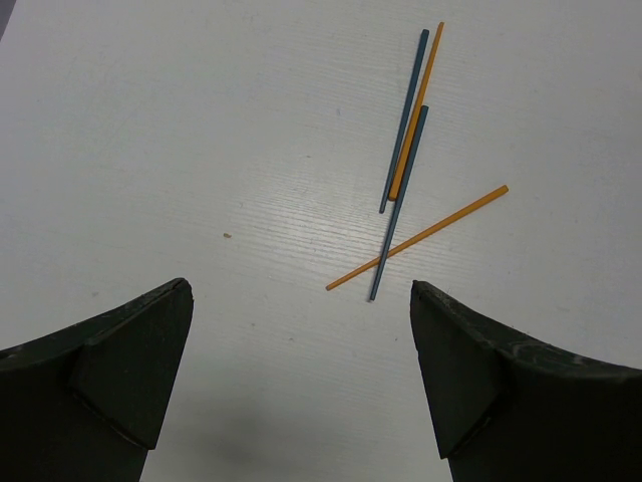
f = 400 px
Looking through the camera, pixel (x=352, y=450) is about 32 cm away.
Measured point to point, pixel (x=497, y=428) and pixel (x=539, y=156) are 36 cm apart.
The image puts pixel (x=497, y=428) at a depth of 8 cm.
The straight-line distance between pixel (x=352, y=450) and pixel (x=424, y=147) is 27 cm.
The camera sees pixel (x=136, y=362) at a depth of 10 cm.
